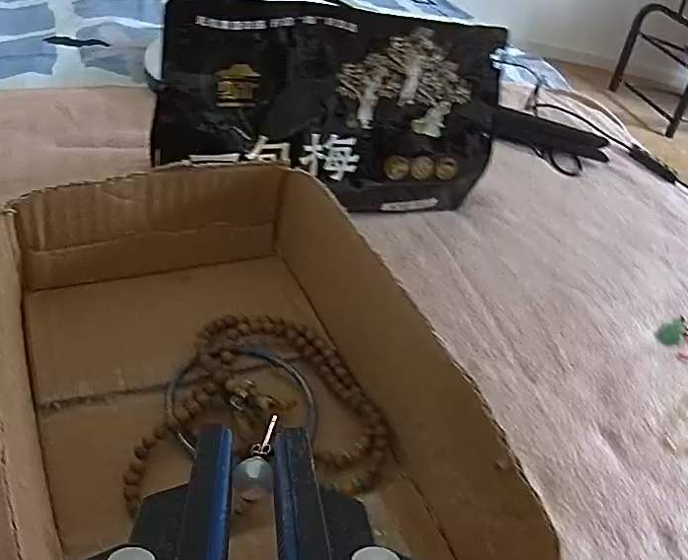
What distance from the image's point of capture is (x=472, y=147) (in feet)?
1.397

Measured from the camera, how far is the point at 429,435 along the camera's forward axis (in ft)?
0.851

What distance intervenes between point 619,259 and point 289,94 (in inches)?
11.89

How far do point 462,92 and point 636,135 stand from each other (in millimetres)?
1587

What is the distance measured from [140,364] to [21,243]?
0.297 ft

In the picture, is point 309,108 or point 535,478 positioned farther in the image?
point 309,108

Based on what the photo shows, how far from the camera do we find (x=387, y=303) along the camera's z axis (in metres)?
0.281

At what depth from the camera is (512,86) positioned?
2.318ft

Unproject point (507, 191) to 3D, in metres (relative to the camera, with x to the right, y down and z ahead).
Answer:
(0.142, -0.075, 0.510)

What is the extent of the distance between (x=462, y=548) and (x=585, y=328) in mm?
206

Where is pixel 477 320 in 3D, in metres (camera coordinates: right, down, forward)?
(0.083, 0.025, 0.372)

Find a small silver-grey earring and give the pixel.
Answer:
(251,472)

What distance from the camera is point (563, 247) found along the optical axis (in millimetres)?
462

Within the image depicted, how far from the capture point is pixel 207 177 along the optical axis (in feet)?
1.042

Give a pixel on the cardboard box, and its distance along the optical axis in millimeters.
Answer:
(430, 347), 260 millimeters

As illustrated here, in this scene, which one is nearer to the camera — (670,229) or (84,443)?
(84,443)

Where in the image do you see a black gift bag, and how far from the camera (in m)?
(324, 110), 0.376 m

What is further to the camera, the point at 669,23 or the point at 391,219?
the point at 669,23

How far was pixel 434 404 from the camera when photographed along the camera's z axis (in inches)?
10.11

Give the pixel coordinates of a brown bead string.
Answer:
(350, 387)

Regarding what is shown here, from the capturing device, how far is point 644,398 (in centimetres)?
35.2
